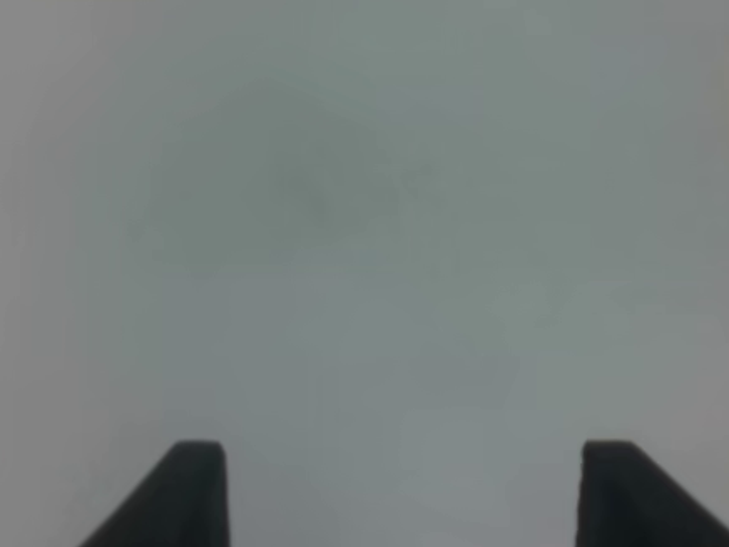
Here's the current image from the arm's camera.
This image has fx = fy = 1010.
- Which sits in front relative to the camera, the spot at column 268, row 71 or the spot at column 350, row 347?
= spot at column 350, row 347
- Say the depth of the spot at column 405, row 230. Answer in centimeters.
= 42.2
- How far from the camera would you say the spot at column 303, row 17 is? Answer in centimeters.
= 48.6
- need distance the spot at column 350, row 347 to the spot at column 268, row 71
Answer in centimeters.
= 14.9
